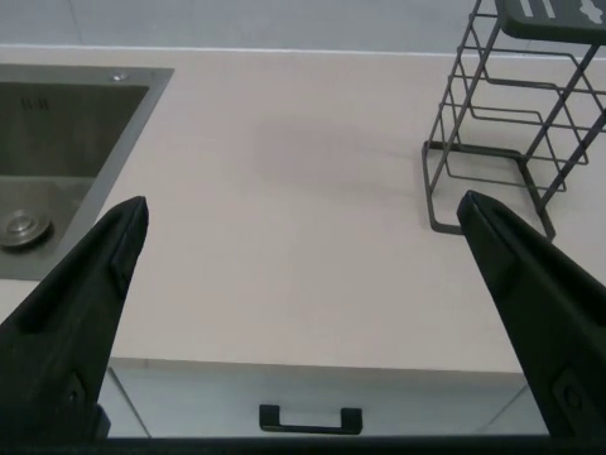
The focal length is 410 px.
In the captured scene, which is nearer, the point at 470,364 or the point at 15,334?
the point at 15,334

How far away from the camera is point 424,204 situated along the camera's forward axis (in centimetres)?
46.7

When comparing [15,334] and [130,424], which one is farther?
[130,424]

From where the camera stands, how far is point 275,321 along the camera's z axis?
348 millimetres

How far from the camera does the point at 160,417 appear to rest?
0.431 metres

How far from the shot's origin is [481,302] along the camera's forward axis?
37.6 centimetres

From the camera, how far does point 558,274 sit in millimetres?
96

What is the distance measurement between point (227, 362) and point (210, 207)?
18.0 centimetres

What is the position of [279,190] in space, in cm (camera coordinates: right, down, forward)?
(-2.7, -4.2, 46.8)

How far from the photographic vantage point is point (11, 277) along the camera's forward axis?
1.179 feet

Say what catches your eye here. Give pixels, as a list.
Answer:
- drawer handle [311,429]

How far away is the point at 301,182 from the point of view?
1.573ft

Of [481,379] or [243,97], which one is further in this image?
[243,97]

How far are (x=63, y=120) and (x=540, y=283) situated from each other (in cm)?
72.8

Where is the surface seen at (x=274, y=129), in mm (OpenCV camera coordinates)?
(-39, -132, 559)

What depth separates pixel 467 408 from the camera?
0.404 meters

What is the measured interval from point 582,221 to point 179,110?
516 mm

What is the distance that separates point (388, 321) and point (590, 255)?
23.0cm
